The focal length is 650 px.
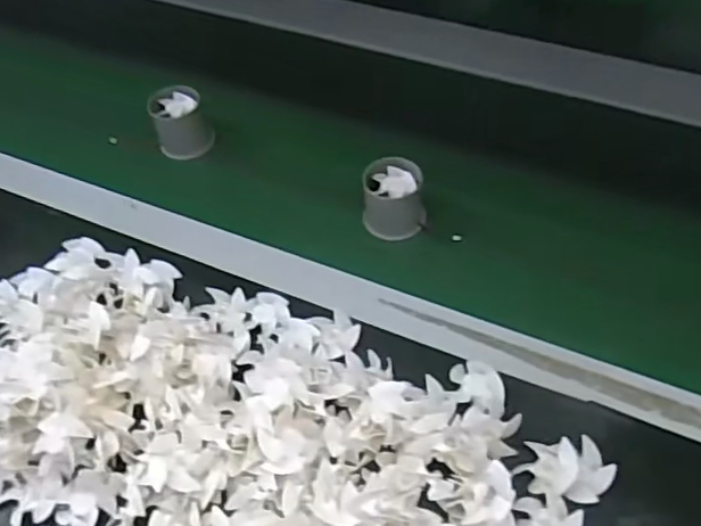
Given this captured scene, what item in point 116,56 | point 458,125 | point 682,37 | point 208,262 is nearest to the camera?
point 208,262

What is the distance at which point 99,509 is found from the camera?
45.3 centimetres

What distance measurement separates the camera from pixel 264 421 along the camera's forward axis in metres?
0.432

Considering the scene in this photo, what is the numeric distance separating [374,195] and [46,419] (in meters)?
0.300

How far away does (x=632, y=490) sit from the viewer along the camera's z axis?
0.427 m

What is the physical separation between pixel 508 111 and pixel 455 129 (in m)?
0.070

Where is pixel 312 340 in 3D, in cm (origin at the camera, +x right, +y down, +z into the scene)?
(-2.9, 6.0, 50.7)

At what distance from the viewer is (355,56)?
83.0cm

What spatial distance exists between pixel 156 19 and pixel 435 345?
0.637 m

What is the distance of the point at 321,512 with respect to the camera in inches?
15.95

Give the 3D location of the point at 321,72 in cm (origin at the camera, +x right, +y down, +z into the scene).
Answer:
(-3.7, -24.7, 84.8)

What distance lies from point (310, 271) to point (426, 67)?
0.379 m

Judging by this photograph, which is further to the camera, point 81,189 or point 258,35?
point 258,35

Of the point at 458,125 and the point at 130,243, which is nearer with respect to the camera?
the point at 130,243

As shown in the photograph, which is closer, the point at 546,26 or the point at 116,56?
the point at 116,56

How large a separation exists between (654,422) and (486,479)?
5.41 inches

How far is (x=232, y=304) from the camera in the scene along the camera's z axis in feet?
1.768

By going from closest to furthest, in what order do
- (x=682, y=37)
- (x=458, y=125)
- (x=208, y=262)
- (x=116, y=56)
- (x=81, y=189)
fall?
(x=208, y=262) < (x=81, y=189) < (x=458, y=125) < (x=116, y=56) < (x=682, y=37)

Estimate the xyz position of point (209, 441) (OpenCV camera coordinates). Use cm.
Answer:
(-9.5, 12.1, 44.9)

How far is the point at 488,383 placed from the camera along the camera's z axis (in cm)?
47.3

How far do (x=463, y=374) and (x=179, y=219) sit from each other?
30.2 centimetres

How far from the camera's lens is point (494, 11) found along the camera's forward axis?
1172mm

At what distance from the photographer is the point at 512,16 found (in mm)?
1174
